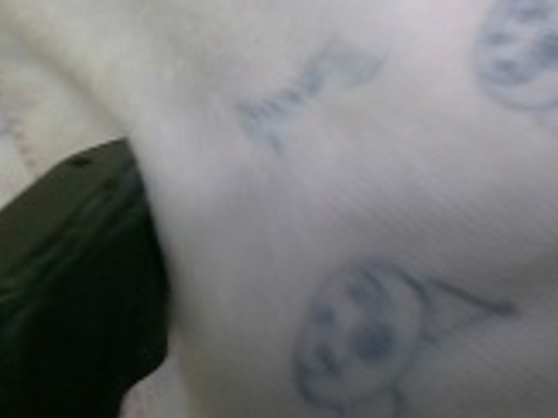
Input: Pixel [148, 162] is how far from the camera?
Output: Somewhere near 3.6 inches.
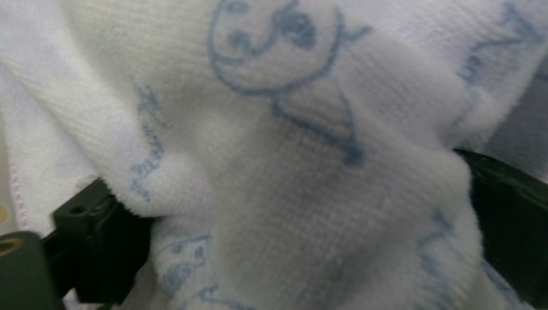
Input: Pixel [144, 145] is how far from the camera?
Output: Somewhere near 2.6 inches.
